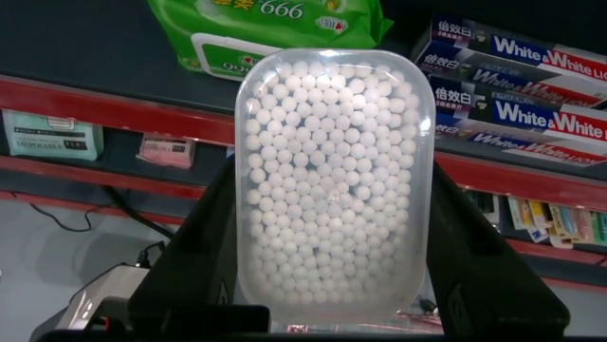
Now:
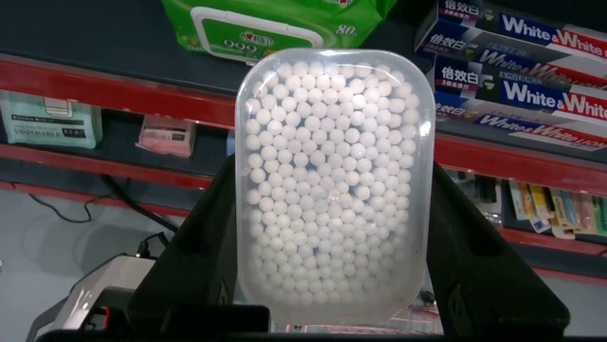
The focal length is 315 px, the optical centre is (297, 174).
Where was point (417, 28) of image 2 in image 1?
[412, 48]
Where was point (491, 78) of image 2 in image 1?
[484, 98]
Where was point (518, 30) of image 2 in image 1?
[509, 51]
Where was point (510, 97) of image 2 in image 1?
[502, 117]
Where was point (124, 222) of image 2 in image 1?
[124, 231]
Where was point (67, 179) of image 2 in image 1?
[68, 188]
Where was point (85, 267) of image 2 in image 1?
[85, 277]
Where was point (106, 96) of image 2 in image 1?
[107, 115]
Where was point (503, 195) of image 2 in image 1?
[500, 205]
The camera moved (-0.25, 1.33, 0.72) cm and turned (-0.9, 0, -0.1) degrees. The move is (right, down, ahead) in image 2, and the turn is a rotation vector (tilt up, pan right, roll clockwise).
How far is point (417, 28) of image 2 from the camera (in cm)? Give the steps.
Same point in image 1: (412, 48)
Lens distortion: small
Without the rotation = (412, 48) rotated by (0.9, 0, 0.1) degrees = (413, 42)
Parallax in y = 42 - 28 = 14 px
Pixels from centre = 42 - 174 = -132 px
Depth = (focal length · move down - pixels from centre · move ahead) / parallax = (315 · 1.33 - (-132) · 0.72) / 14 = (418.95 - (-95.04)) / 14 = 513.99 / 14 = 36.7 cm
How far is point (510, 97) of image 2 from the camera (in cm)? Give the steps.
Same point in image 1: (502, 117)
Lens distortion: small
Without the rotation = (502, 117) rotated by (0.9, 0, 0.1) degrees = (503, 112)
Parallax in y = 112 - 97 = 15 px
Pixels from centre = 112 - 174 = -62 px
Depth = (focal length · move down - pixels from centre · move ahead) / parallax = (315 · 1.33 - (-62) · 0.72) / 15 = (418.95 - (-44.64)) / 15 = 463.59 / 15 = 30.9 cm
